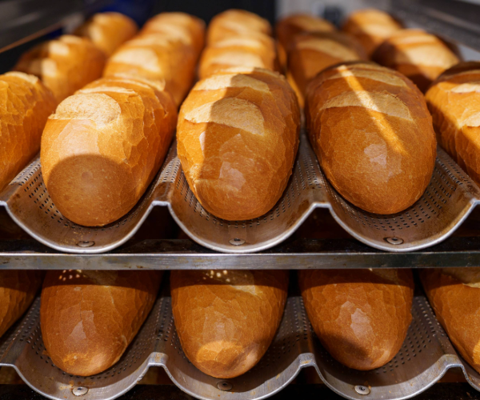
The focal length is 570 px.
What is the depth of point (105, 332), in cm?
50.2
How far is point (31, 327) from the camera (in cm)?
53.7
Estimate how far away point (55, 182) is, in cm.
46.6
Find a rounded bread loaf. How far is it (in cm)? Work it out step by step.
Location: (239, 142)
Endpoints: (230, 220), (247, 68)
Size in the image = √((247 − 230)² + (220 − 68)²) = 153 px
True size ≈ 13.0 cm
Distance from the camera = focal length × true size ÷ size in the image = 570 × 13.0 ÷ 153 = 48.4 cm
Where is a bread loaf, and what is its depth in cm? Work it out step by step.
Location: (371, 136)
Endpoints: (336, 67), (408, 206)
Size in the image = √((408 − 336)² + (206 − 67)²) = 157 px
True size ≈ 13.4 cm
Distance from the camera = focal length × true size ÷ size in the image = 570 × 13.4 ÷ 157 = 48.6 cm
